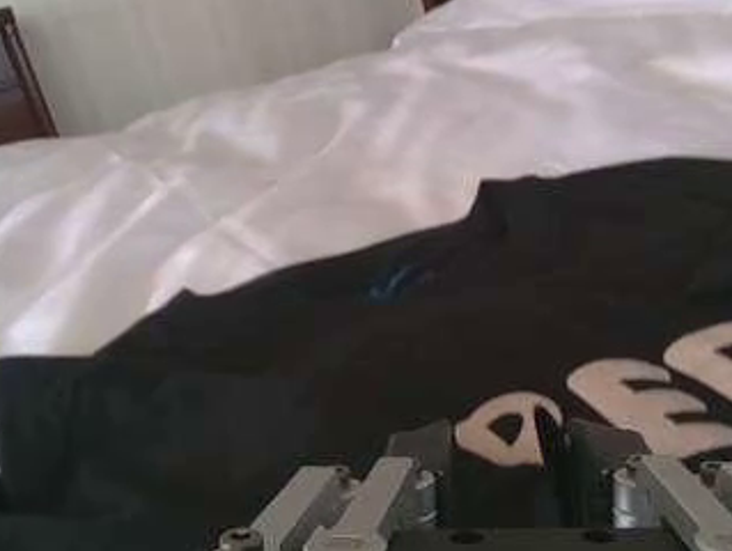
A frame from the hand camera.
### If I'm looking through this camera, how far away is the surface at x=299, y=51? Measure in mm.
Around 3561 mm

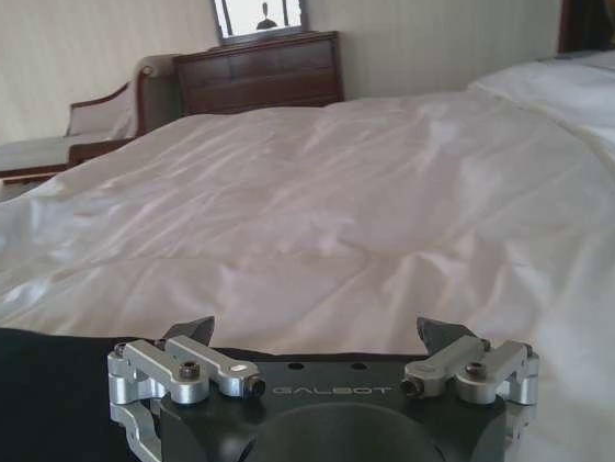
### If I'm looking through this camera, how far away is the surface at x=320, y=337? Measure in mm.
Around 362 mm

